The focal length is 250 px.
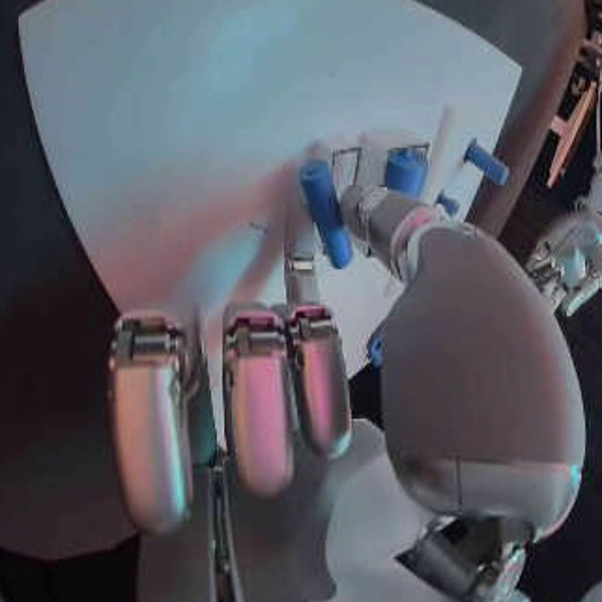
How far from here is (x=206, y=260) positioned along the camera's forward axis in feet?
0.40

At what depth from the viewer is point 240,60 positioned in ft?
0.25

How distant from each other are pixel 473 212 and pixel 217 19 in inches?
15.21

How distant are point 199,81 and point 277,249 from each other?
0.272ft

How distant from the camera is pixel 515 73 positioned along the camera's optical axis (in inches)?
6.40

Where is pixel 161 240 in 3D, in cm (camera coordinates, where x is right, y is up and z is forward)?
(-6.1, 2.0, 10.2)

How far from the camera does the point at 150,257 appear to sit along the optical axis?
0.336ft

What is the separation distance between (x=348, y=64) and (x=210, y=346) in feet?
0.48

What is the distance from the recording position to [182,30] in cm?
6.1

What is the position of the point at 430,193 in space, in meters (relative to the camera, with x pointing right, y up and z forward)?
(0.111, 0.075, 0.191)

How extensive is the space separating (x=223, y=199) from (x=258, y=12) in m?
0.06

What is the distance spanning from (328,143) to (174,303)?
0.10 m

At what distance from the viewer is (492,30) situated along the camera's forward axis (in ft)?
0.38

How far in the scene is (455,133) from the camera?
16.5cm

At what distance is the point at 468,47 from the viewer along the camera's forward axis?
11.8cm

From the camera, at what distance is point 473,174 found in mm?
235

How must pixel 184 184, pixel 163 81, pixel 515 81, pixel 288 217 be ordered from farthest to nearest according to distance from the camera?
pixel 515 81 > pixel 288 217 > pixel 184 184 > pixel 163 81

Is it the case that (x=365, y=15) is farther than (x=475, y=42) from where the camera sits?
No

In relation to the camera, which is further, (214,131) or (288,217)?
(288,217)

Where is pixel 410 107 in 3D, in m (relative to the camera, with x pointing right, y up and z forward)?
(0.066, 0.099, 0.131)

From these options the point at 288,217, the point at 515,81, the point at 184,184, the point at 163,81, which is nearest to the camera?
the point at 163,81

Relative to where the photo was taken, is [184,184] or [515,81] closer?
[184,184]

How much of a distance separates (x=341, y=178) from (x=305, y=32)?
0.06 metres
